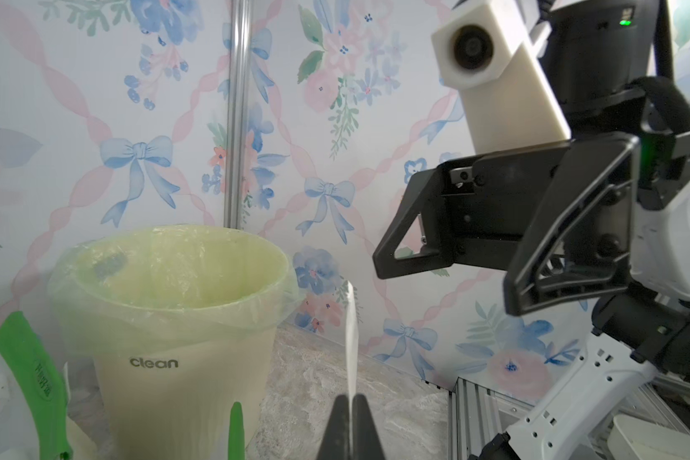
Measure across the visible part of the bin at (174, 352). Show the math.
Real span ≈ 24.7 cm
Edges: (97, 375), (300, 302)
Apparent span = √((300 - 97)² + (375 - 302)²) = 216 px
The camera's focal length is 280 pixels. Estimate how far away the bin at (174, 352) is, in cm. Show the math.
Distance from the camera = focal length × real span / apparent span = 280 × 24.7 / 216 = 32.0 cm
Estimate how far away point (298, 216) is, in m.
0.782
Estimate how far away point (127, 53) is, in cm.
50.0
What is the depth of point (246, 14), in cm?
67.3
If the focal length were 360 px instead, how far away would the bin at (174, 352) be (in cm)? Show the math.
Distance from the camera = focal length × real span / apparent span = 360 × 24.7 / 216 = 41.2 cm
